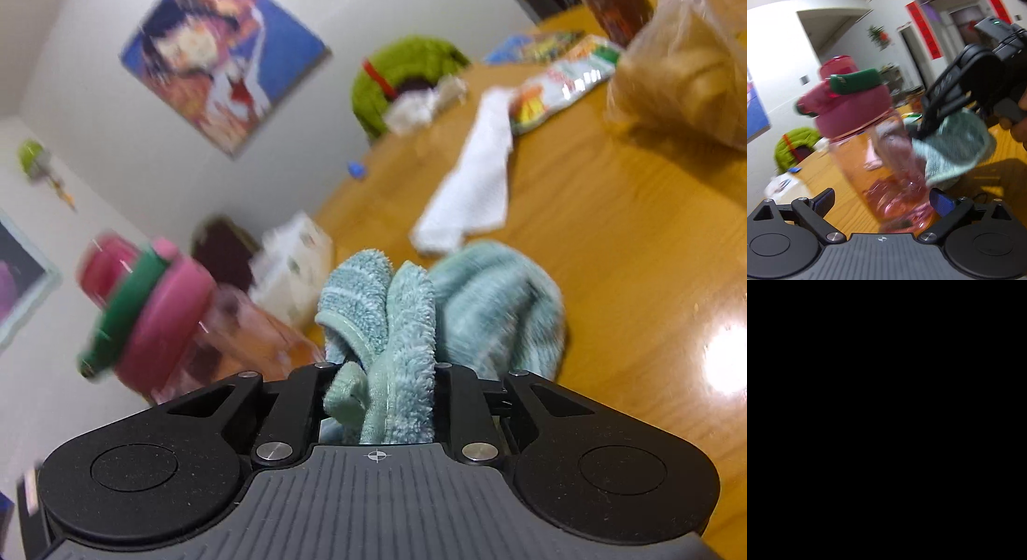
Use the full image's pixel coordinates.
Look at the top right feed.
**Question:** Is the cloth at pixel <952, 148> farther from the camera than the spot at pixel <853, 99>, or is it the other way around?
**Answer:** The cloth at pixel <952, 148>.

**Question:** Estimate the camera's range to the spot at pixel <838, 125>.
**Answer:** About 11.7cm.

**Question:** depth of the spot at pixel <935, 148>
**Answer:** About 15.7cm.

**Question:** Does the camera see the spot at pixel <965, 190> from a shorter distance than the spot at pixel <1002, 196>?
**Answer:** No.

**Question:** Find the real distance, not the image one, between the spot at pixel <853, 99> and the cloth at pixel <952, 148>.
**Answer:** About 10.4cm.

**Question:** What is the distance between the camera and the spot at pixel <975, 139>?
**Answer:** About 14.0cm.

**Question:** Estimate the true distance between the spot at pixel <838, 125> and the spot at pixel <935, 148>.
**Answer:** About 9.6cm.

